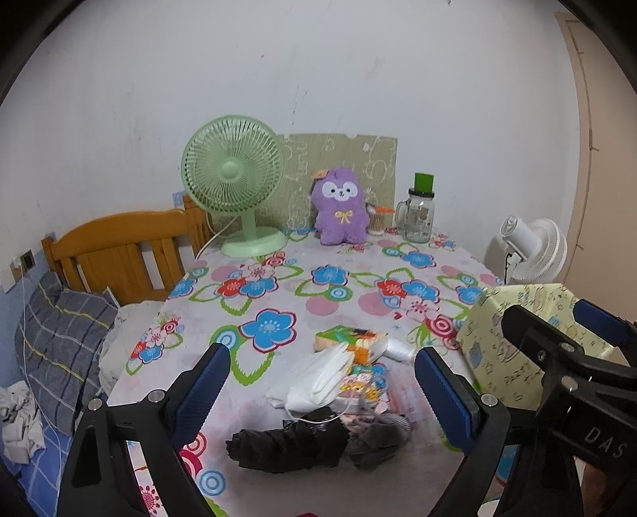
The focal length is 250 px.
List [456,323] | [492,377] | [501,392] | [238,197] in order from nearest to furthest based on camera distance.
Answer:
1. [501,392]
2. [492,377]
3. [456,323]
4. [238,197]

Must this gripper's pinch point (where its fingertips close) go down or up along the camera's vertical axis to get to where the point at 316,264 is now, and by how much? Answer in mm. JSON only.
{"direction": "up", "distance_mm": 64}

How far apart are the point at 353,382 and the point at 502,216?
3.054 ft

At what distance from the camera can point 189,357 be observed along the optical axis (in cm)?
29.0

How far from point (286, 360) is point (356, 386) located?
10.8cm

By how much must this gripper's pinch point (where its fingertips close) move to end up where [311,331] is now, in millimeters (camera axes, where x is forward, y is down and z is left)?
(211, 42, 13)

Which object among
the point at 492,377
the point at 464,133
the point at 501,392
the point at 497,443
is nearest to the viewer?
the point at 497,443

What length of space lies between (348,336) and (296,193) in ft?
1.719

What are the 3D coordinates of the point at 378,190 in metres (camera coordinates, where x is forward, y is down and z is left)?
(0.694, -0.263, -0.173)

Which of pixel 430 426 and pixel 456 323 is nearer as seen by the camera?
pixel 430 426

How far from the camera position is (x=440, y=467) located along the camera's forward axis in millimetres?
159

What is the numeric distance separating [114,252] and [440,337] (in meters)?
0.997

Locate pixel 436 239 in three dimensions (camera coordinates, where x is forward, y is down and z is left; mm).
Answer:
(660, -114, -339)

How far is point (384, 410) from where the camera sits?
0.228 metres

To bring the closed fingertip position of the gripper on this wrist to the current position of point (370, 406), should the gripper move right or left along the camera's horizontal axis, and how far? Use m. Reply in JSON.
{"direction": "right", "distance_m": 0.045}

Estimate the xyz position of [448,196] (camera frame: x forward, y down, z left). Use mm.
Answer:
(711, -274, -428)

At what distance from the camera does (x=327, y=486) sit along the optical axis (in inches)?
6.22

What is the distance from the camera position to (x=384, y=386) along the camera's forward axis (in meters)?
0.254

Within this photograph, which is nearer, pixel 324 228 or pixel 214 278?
pixel 214 278

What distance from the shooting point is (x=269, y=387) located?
0.846 ft

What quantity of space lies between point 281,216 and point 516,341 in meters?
0.690

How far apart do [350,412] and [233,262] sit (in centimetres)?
43.9

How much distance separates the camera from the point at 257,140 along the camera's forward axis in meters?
0.410

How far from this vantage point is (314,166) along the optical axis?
0.646 meters

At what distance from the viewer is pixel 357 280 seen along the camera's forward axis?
46.0 centimetres

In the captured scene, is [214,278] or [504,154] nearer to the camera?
[214,278]

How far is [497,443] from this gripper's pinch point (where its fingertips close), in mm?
101
